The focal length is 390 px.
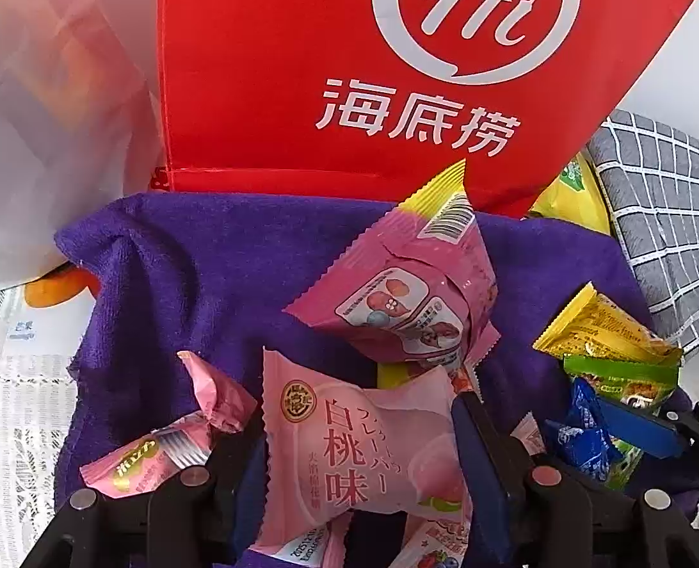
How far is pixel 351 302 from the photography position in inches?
5.02

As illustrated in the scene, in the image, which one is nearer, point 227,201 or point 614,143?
point 227,201

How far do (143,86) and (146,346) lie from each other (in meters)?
0.136

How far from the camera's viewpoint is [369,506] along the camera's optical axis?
111mm

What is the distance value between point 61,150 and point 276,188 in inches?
4.13

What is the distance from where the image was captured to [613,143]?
0.849 feet

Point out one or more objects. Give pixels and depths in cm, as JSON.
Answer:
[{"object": "pink peach-flavour packet", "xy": [357, 458], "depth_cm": 11.7}]

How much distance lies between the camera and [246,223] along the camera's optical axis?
18.5cm

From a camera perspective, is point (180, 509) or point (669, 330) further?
point (669, 330)

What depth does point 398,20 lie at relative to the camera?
0.118 meters

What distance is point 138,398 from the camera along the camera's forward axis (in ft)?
0.449

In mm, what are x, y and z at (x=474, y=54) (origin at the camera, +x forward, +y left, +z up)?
(133, -49, 93)

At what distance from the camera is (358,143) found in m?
0.172

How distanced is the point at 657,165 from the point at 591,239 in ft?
0.505

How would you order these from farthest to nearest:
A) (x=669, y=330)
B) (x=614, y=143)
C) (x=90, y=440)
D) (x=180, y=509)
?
1. (x=614, y=143)
2. (x=669, y=330)
3. (x=90, y=440)
4. (x=180, y=509)

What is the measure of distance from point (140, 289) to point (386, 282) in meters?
0.107

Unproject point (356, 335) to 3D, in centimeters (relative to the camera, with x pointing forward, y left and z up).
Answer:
(13.7, -0.2, -1.8)

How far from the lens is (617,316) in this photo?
0.203 meters
